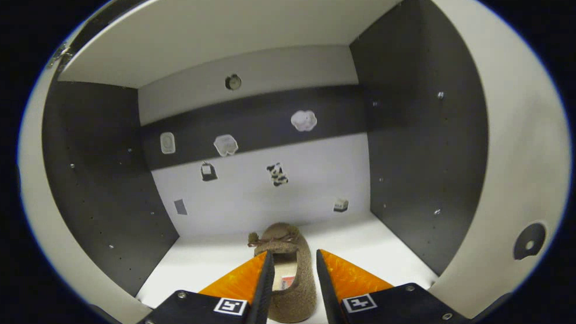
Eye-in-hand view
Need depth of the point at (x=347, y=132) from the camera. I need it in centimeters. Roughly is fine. 37 centimeters
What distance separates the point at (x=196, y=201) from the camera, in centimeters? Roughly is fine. 37 centimeters
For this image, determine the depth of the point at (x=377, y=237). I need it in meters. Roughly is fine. 0.31 meters
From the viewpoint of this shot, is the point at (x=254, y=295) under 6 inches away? yes
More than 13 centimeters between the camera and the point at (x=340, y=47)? yes
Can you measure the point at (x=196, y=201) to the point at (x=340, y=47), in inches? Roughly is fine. 20 inches
